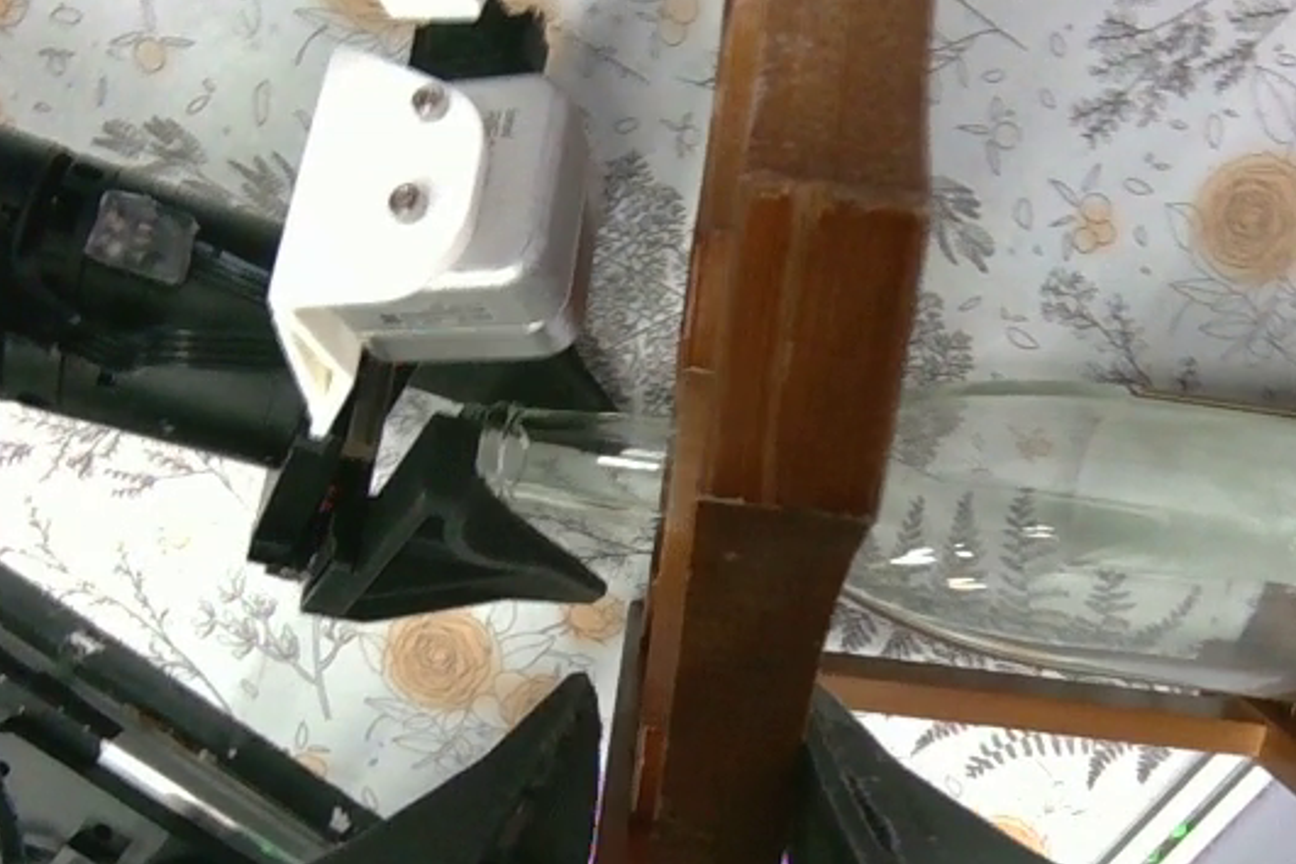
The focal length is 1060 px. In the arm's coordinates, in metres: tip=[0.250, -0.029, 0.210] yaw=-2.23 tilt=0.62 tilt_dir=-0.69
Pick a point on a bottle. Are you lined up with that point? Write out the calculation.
Bottle: at (1148, 538)
Spot straight below the gripper: (690, 698)
Gap right in the image ≈ 0.132 m
Gap up in the image ≈ -0.013 m (measured parallel to the ground, though from here the point appears above the landing spot)
Image right, in the arm's axes = (cos(yaw), sin(yaw)) = (cos(-2.23), sin(-2.23)) = (-0.612, -0.790)
Image up, in the arm's axes = (-sin(yaw), cos(yaw)) = (0.790, -0.612)
Move = gap right × image right + gap up × image up = 0.132 × (-0.612, -0.790) + (-0.013) × (0.790, -0.612) = (-0.091, -0.096) m
Target = tip + move = (0.250, -0.029) + (-0.091, -0.096) = (0.159, -0.125) m
Distance to move = √((-0.091)² + (-0.096)²) = 0.132 m
Lined up (within 0.02 m)? 0.132 ≥ 0.02, so no
